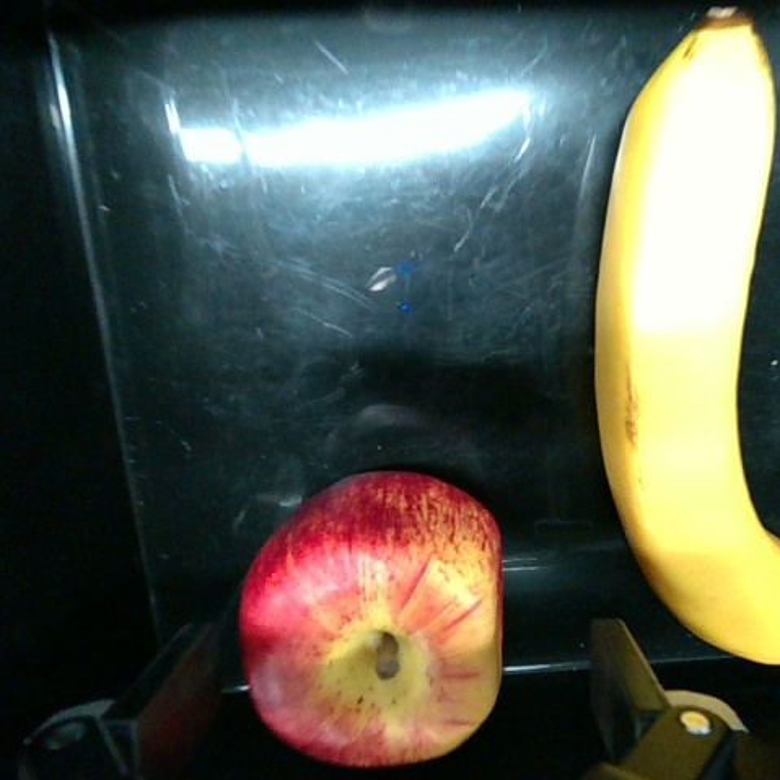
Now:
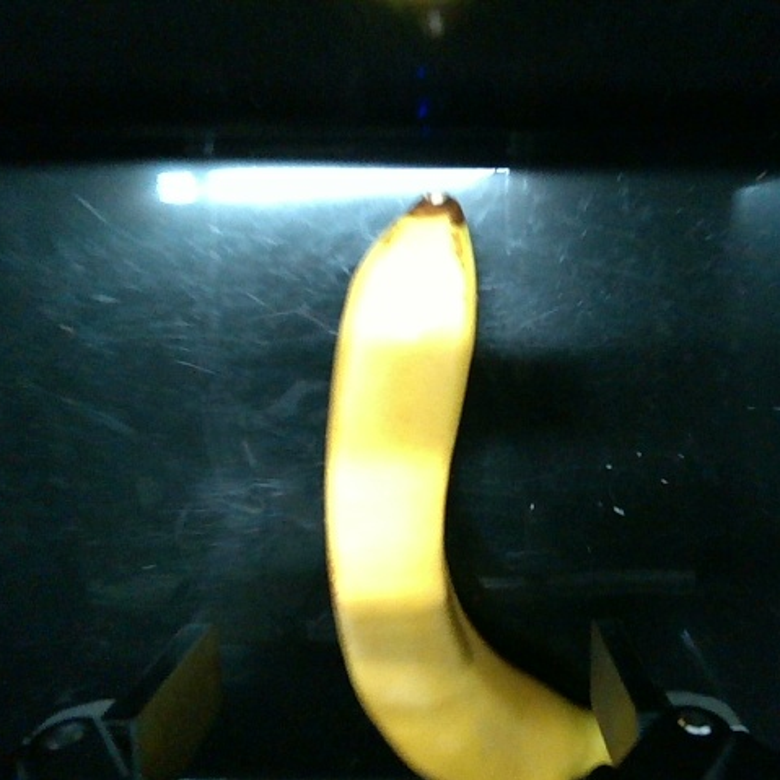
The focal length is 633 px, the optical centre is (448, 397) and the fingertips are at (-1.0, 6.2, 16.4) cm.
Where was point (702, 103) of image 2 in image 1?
out of view
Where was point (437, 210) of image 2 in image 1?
[732, 22]
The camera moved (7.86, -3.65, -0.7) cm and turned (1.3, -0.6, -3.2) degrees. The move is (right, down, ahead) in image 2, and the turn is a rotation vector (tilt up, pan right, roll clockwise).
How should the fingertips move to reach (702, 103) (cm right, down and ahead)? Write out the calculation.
Same point in image 1: out of view, so can't triangulate
Estimated depth ≈ 16.3 cm
Right of the camera = (x - centre x) × depth / focal length = (702 - 448) × 16.3 / 633 = 6.5 cm
Down from the camera = (y - centre y) × depth / focal length = (103 - 397) × 16.3 / 633 = -7.6 cm
Offset = (right, down, depth) - fingertips = (6.5, -7.6, 16.3) - (-1.0, 6.2, 16.4) = (7.5, -13.8, -0.1) cm
Is that point where the fingertips would close? no
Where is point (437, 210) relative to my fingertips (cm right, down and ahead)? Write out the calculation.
Same point in image 1: (732, 22)
Lens distortion: small
Without the rotation = (732, 22) rotated by (-1.3, 0.6, 3.2) degrees = (756, 56)
Parallax in x = 756 - 437 = 319 px
Pixels from centre = 756 - 448 = 308 px
Depth = (focal length × move right - pixels from centre × move ahead) / parallax = (633 × 7.86 - 308 × (-0.7)) / 319 = (4975.38 - (-215.6)) / 319 = 5190.98 / 319 = 16.3 cm
Right of the camera = (x - centre x) × depth / focal length = (437 - 448) × 16.3 / 633 = -0.3 cm
Down from the camera = (y - centre y) × depth / focal length = (210 - 397) × 16.3 / 633 = -4.8 cm
Offset = (right, down, depth) - fingertips = (-0.3, -4.8, 16.3) - (-1.0, 6.2, 16.4) = (0.7, -11.0, -0.1) cm
Is that point where the fingertips would close? no
